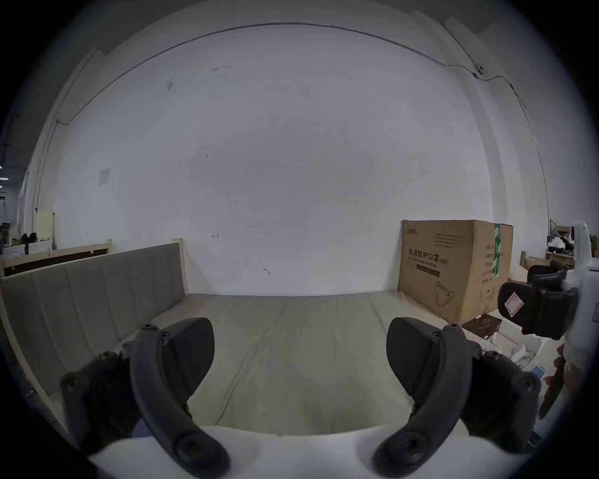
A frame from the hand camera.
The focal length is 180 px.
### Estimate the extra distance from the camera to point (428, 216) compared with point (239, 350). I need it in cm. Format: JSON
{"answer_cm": 58.0}

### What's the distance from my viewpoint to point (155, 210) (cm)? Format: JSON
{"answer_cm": 101.3}

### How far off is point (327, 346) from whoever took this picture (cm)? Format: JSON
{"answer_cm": 57.7}

